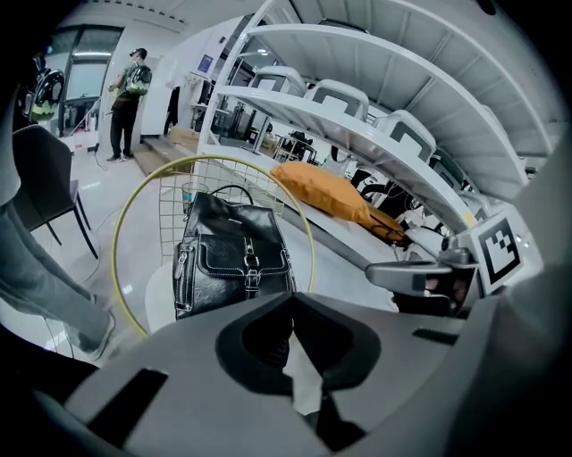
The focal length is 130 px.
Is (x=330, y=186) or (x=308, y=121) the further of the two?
(x=308, y=121)

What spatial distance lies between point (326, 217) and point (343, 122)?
0.370 metres

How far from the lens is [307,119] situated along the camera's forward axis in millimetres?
695

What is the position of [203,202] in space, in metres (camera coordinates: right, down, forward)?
(-0.193, -0.059, 0.277)

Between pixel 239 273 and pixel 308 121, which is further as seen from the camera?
pixel 308 121

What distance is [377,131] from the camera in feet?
1.162

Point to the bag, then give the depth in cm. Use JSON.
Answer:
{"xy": [235, 259], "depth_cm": 22.4}

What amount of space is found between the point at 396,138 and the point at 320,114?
0.374 meters

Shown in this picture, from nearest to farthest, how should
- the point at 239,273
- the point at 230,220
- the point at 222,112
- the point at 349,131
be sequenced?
the point at 239,273 → the point at 230,220 → the point at 349,131 → the point at 222,112

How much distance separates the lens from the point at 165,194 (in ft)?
3.940

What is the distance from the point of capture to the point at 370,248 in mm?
530

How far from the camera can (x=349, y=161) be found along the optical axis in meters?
0.935

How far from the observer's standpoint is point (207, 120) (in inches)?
23.73

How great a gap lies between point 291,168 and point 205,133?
2.171ft

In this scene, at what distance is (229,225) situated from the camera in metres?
0.298

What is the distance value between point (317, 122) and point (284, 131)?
525.6cm

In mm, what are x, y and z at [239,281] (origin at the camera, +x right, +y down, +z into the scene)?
(-80, 89, 208)

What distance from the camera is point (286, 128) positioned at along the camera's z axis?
15.288 ft
